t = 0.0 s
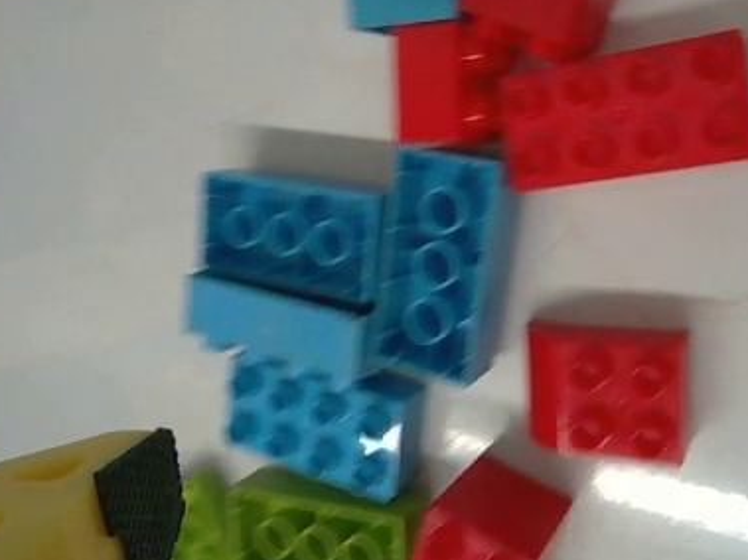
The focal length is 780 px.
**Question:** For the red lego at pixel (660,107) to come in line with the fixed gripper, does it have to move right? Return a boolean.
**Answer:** false

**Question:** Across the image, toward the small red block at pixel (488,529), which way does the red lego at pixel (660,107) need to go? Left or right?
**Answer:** left

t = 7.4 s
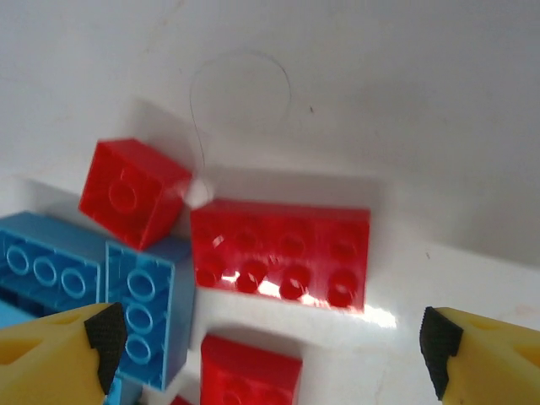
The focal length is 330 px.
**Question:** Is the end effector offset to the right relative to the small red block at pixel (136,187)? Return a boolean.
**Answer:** true

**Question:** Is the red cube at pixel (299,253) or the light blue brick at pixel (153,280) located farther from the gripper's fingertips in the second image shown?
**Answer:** the light blue brick

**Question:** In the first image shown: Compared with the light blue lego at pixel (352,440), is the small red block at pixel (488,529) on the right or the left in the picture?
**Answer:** right

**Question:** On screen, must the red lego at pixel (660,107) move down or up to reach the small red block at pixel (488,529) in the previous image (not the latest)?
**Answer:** down

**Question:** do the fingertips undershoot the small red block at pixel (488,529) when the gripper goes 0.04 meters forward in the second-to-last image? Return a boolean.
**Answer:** true

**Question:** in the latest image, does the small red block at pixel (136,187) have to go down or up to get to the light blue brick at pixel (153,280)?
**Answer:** down

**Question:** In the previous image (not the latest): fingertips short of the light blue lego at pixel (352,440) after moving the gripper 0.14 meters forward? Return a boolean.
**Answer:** false

